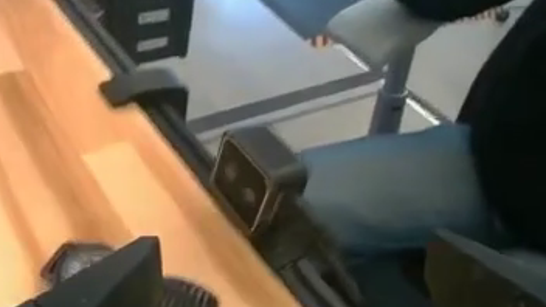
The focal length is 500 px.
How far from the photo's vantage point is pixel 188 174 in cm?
31.6

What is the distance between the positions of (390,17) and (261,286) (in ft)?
1.713

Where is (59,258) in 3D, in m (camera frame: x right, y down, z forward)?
(-0.102, 0.050, 0.234)

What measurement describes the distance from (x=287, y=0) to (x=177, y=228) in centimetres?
234.5

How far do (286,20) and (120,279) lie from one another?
2.326 m

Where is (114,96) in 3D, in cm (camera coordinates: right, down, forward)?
(-11.2, -4.0, 35.1)

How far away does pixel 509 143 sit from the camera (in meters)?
0.642

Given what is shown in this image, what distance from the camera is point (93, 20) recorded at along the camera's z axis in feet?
1.407

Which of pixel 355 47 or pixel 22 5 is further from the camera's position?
pixel 355 47

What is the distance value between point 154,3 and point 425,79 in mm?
1633

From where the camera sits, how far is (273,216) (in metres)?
0.266

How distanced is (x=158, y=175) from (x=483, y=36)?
8.318 feet

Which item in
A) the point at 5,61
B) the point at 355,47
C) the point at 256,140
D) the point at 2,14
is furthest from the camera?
the point at 355,47

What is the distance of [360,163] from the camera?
0.674 m

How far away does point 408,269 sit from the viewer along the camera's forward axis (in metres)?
0.659

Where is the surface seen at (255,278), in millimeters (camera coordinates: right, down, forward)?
(-10, 67, 268)

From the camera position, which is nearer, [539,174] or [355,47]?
[539,174]

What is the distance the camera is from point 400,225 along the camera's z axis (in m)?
0.658

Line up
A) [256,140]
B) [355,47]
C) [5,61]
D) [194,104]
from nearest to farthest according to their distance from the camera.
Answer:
1. [256,140]
2. [5,61]
3. [355,47]
4. [194,104]

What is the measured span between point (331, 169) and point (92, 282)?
1.953 feet

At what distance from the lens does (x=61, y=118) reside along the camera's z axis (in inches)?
12.99

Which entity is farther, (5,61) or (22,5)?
(22,5)

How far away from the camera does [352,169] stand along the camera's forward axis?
667 mm
